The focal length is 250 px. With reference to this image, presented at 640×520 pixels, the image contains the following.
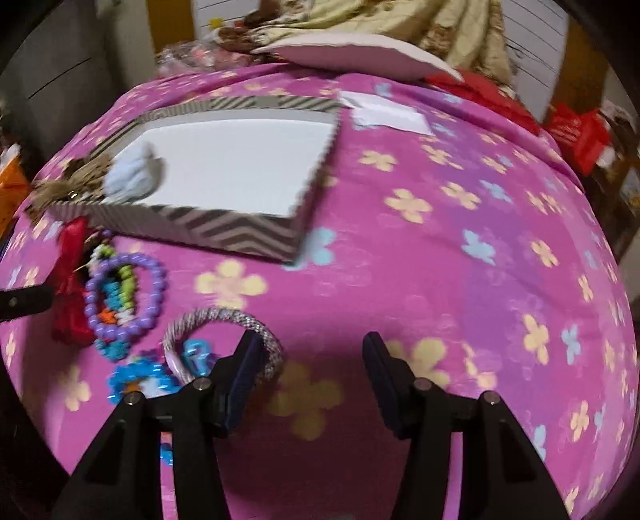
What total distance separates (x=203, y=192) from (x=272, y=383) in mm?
166

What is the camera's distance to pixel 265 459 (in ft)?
0.316

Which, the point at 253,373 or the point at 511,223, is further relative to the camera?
the point at 511,223

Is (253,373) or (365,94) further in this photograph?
(365,94)

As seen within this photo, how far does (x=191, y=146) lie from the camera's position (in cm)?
24.3

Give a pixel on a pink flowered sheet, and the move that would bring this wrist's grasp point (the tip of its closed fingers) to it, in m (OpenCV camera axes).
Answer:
(459, 256), offset (0.115, -0.050, 0.033)

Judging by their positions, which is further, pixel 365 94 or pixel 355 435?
pixel 365 94

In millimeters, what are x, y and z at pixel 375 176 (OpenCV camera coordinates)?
(62, -90, 208)

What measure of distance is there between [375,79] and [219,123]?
32.2 centimetres

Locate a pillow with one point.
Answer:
(352, 52)

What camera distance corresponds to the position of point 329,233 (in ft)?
0.561

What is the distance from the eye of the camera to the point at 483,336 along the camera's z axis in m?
0.128

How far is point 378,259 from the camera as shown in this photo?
0.160m

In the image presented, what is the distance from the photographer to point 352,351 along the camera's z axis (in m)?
0.128

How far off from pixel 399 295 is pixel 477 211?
0.138 metres

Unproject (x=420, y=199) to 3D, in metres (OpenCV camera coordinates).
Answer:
(0.100, -0.067, 0.195)

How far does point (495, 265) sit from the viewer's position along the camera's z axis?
158 mm

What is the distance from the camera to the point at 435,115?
33.0 centimetres

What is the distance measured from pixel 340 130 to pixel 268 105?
10.0cm
